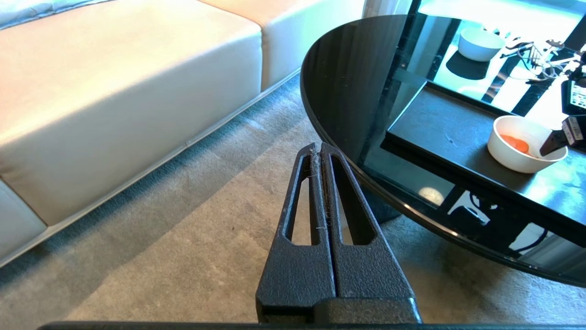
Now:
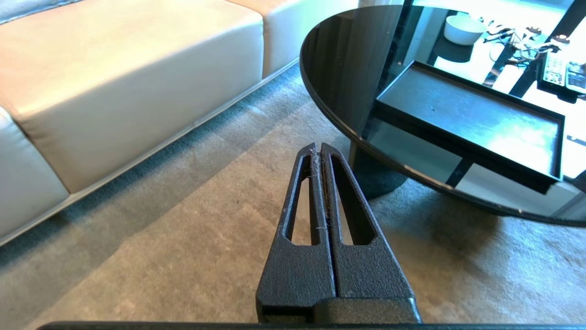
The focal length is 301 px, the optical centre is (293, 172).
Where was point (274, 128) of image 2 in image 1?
[274, 144]
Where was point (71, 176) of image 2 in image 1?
[48, 208]
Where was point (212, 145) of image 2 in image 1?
[207, 164]
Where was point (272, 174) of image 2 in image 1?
[271, 197]
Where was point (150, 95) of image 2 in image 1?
[137, 117]
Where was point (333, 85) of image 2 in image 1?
[338, 112]
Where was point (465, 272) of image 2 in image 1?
[480, 311]
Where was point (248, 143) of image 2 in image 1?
[246, 162]
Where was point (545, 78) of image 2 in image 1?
[572, 101]
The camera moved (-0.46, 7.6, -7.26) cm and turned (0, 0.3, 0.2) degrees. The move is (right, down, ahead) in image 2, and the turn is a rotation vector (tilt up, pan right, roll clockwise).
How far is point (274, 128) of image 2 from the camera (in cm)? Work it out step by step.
In image 1: (274, 144)
Lens distortion: small
Corrected for the turn = (274, 144) rotated by (0, -0.3, -0.2) degrees = (272, 144)
Parallax in y = 144 - 128 = 16 px
Pixels from centre = 144 - 172 = -28 px
Depth = (focal length × move down - pixels from centre × move ahead) / parallax = (301 × 7.6 - (-28) × (-7.26)) / 16 = (2287.6 - 203.28) / 16 = 2084.32 / 16 = 130.3 cm
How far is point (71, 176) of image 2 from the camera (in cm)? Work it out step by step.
In image 1: (48, 208)
Lens distortion: small
Corrected for the turn = (48, 208) rotated by (0, -0.3, -0.2) degrees = (45, 209)
Parallax in y = 209 - 176 = 33 px
Pixels from centre = 209 - 172 = 37 px
Depth = (focal length × move down - pixels from centre × move ahead) / parallax = (301 × 7.6 - 37 × (-7.26)) / 33 = (2287.6 - (-268.62)) / 33 = 2556.22 / 33 = 77.5 cm
